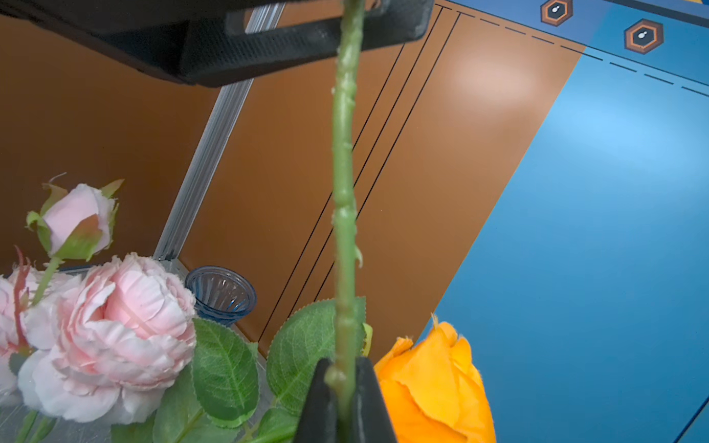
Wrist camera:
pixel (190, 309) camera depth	186 millimeters
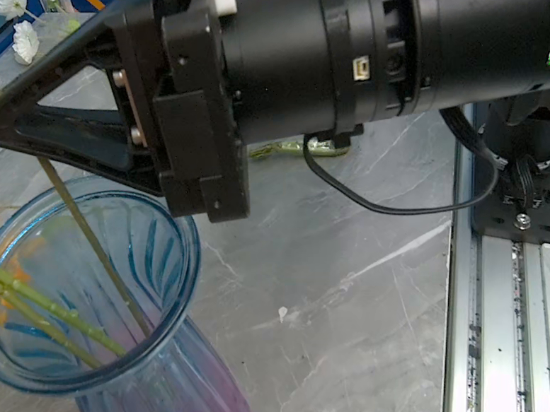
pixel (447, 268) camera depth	445 millimeters
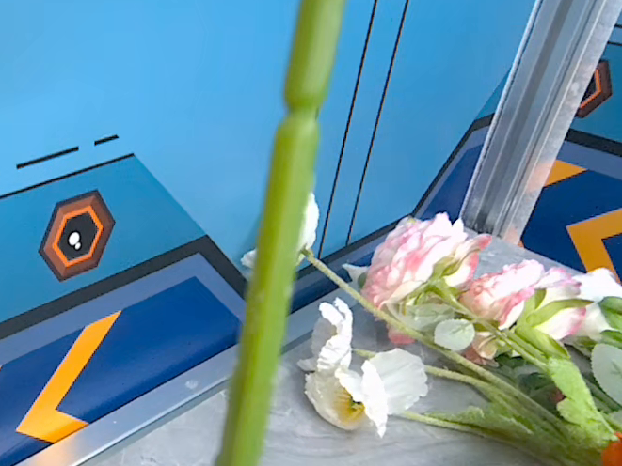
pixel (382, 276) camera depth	432 millimeters
